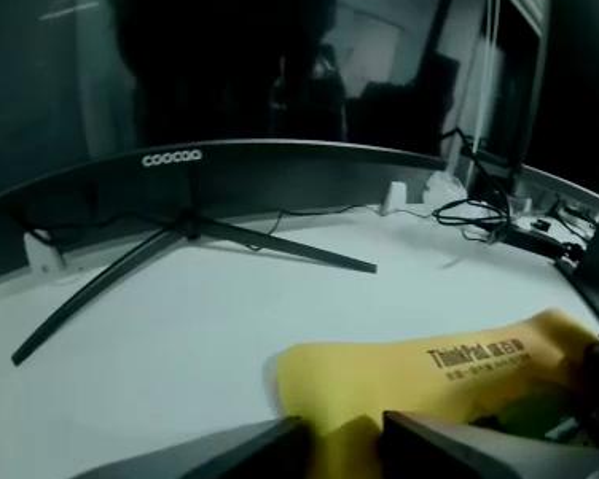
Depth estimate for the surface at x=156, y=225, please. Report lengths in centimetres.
27.6 cm
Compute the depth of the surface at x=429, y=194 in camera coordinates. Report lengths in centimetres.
42.4 cm
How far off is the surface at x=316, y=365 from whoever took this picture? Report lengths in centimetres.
11.7 cm
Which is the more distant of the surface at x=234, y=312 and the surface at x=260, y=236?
the surface at x=260, y=236
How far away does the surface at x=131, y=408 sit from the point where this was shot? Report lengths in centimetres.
9.7 cm
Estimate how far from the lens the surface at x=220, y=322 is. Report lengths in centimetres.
16.1 cm
